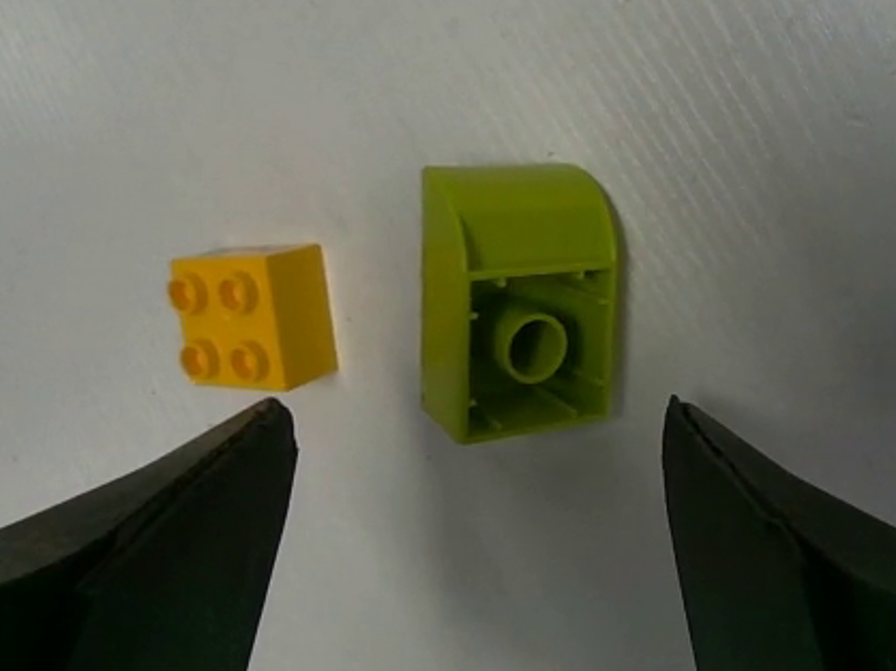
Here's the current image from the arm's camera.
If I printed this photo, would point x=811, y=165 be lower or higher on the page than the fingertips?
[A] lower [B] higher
[B] higher
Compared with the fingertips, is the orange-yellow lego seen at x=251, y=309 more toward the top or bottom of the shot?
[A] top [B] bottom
[A] top
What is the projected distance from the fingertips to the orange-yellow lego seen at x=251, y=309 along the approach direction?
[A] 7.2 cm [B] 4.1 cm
[B] 4.1 cm
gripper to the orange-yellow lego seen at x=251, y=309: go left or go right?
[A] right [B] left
[B] left
